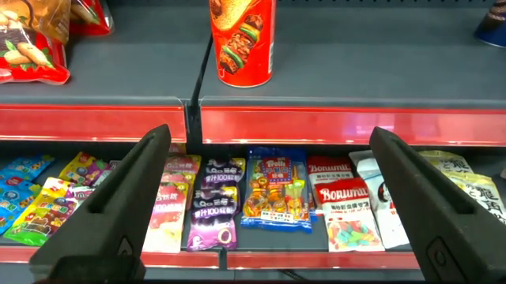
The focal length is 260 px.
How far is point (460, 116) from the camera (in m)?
0.27
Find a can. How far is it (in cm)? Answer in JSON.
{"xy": [241, 16], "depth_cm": 23.8}
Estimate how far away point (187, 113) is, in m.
0.28
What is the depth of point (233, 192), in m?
0.65
